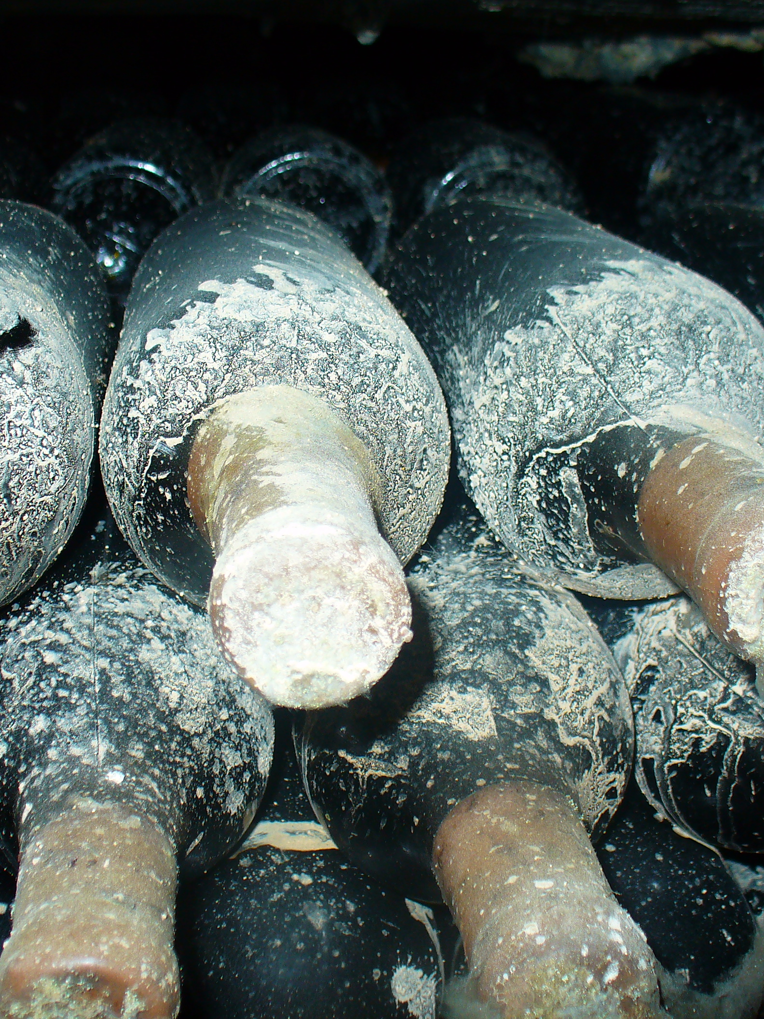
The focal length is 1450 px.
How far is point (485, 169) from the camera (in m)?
0.78
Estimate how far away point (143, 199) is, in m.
0.78
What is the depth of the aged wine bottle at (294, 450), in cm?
36.5
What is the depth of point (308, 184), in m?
0.79
